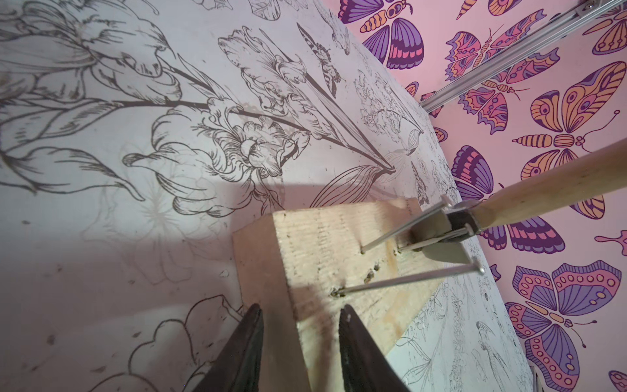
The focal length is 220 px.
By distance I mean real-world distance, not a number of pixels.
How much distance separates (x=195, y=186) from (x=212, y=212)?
16mm

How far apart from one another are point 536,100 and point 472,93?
0.150 metres

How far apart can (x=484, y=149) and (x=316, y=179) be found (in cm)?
71.1

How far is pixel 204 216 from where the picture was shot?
11.6cm

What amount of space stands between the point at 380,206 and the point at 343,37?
13.21 inches

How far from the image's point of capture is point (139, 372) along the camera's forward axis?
81mm

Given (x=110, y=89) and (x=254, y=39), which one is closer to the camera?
(x=110, y=89)

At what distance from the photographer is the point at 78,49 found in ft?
0.332

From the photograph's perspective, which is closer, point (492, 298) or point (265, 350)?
point (265, 350)

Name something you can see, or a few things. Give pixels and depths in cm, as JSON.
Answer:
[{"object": "pale wooden block", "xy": [322, 244], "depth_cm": 11.4}]

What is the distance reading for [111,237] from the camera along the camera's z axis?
88 millimetres

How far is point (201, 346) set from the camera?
0.315 feet

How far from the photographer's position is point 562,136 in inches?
21.40

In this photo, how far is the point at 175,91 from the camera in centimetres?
12.8

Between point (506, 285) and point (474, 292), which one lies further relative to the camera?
point (506, 285)

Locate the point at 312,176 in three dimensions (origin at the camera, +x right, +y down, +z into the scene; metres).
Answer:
(0.007, -0.012, 0.190)

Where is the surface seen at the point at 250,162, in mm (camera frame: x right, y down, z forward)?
(-35, -19, 149)

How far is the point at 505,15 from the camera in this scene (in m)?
0.516
